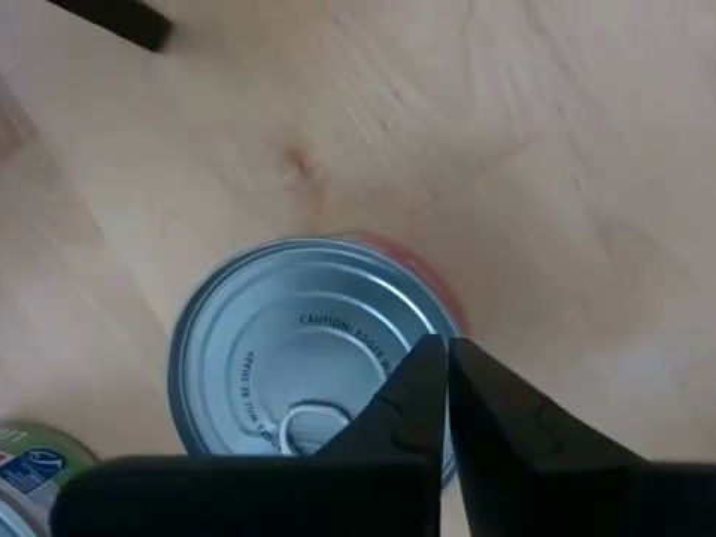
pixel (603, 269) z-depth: 136 mm
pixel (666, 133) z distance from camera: 127 mm
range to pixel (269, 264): 125 mm
